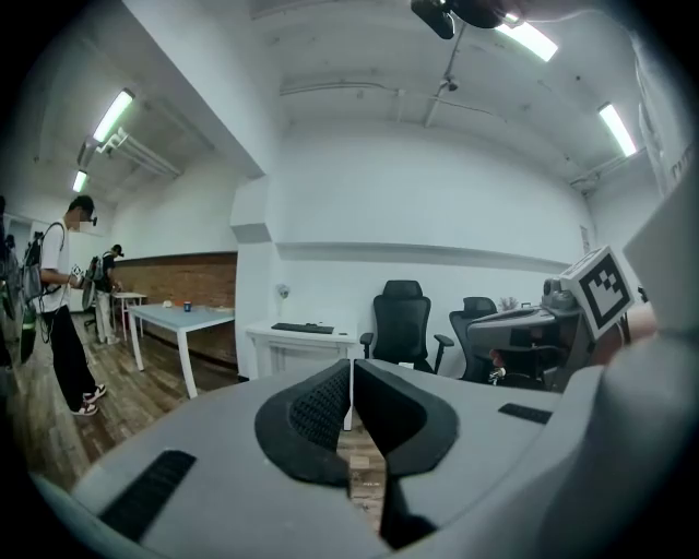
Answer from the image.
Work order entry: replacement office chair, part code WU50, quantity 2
Determine the additional camera distance of the spot at pixel <221, 193> over the spot at pixel <271, 341>. Use meters. Format: JSON -> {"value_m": 0.56}
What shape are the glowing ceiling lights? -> They are long, narrow rectangles.
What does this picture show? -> A wide-angle view from a gripper shows a white-walled room with desks, black office chairs and people wearing backpacks standing on the left.
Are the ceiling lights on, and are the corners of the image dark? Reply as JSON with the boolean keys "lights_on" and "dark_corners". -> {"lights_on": true, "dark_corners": true}
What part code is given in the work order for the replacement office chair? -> Part code WU50
